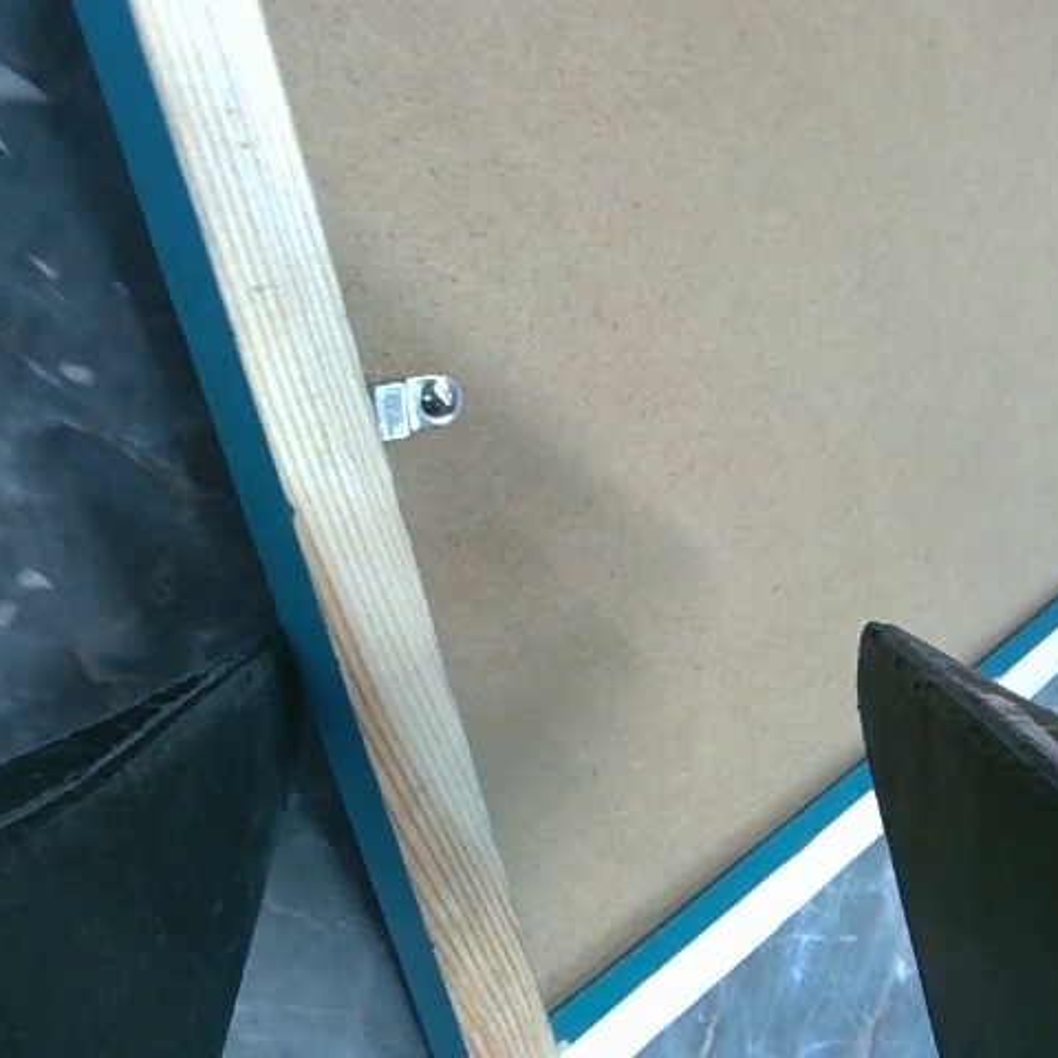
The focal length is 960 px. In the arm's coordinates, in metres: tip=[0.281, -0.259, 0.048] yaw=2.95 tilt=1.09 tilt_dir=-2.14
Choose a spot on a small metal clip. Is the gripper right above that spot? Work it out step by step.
Small metal clip: at (415, 402)
Spot straight below the gripper: (502, 647)
Gap right in the image ~ -0.022 m
Gap up in the image ~ 0.040 m
Image right, in the arm's axes = (cos(yaw), sin(yaw)) = (cos(2.95), sin(2.95)) = (-0.982, 0.190)
Image up, in the arm's axes = (-sin(yaw), cos(yaw)) = (-0.190, -0.982)
Move = gap right * image right + gap up * image up = -0.022 * (-0.982, 0.190) + 0.040 * (-0.190, -0.982) = (0.014, -0.043) m
Goal = tip + move = (0.281, -0.259) + (0.014, -0.043) = (0.295, -0.302) m
Length of the move = sqrt(0.014**2 + (-0.043)**2) = 0.045 m
Lined up (within 0.02 m)? 0.045 >= 0.02, so no
